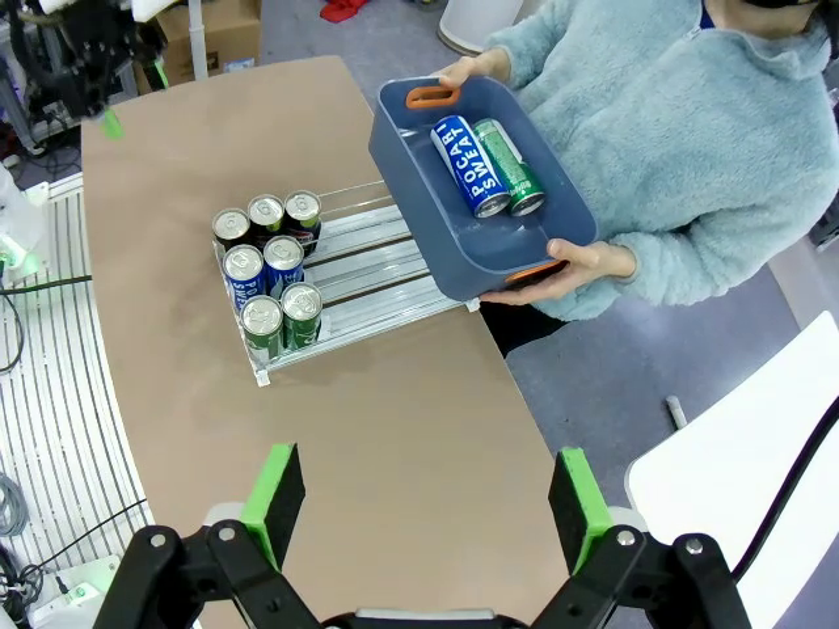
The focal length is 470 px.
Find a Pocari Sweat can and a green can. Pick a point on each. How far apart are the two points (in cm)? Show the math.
Pocari Sweat can: pixel (471, 163), depth ≈ 55.7 cm
Green can: pixel (507, 168), depth ≈ 56.6 cm
Offset across the image ≈ 4.8 cm
Depth offset = 56.6 - 55.7 = 0.9 cm
Distance = √(offset across the image² + depth offset²) = √(4.8² + 0.9²) = 4.9 cm
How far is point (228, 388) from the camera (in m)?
0.646
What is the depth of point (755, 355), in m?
2.174
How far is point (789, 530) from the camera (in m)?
0.791
